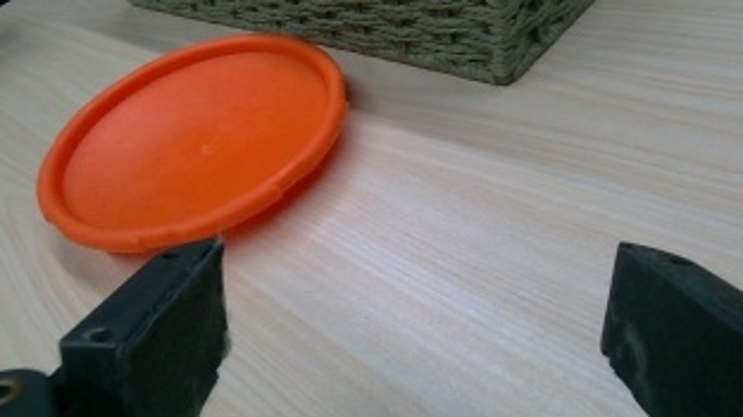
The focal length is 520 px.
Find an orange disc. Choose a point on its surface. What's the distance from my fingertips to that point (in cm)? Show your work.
Where the fingertips would meet: at (404, 259), depth ≈ 11.2 cm
Orange disc: at (191, 144), depth ≈ 25.9 cm
Ahead = object depth − fingertip depth = 25.9 − 11.2 = 14.7 cm
Right of the fingertips ≈ -9.5 cm
Down from the fingertips ≈ -4.9 cm
Total distance = √(ahead² + right² + down²) = √(14.7² + (-9.5)² + (-4.9)²) = 18.2 cm
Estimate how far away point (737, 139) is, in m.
0.18
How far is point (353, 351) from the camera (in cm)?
16.4
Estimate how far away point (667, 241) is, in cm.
16.1
